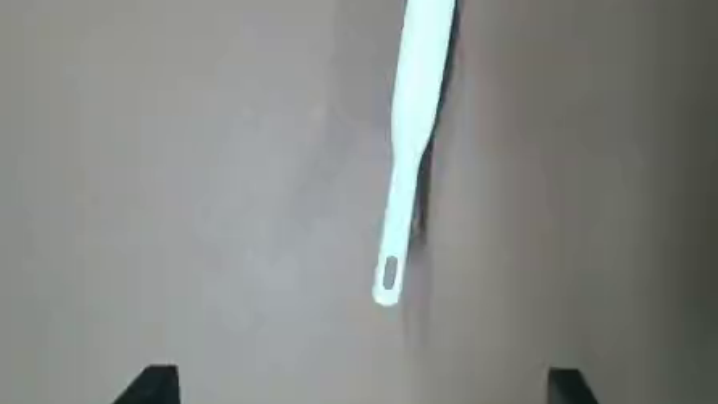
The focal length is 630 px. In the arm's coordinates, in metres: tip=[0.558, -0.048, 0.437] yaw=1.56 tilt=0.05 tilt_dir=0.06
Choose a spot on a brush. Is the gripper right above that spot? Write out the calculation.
Brush: at (412, 131)
Spot straight below the gripper: (396, 156)
Offset right in the picture: about 0.014 m
Offset up in the picture: about 0.021 m
Picture right, in the arm's axes = (cos(yaw), sin(yaw)) = (cos(1.56), sin(1.56)) = (0.011, 1.000)
Picture up, in the arm's axes = (-sin(yaw), cos(yaw)) = (-1.000, 0.011)
Move = offset right * picture right + offset up * picture up = 0.014 * (0.011, 1.000) + 0.021 * (-1.000, 0.011) = (-0.021, 0.014) m
Goal = tip + move = (0.558, -0.048) + (-0.021, 0.014) = (0.537, -0.034) m
Length of the move = sqrt((-0.021)^2 + 0.014^2) = 0.025 m
Lined up (within 0.02 m)? 0.025 >= 0.02, so no
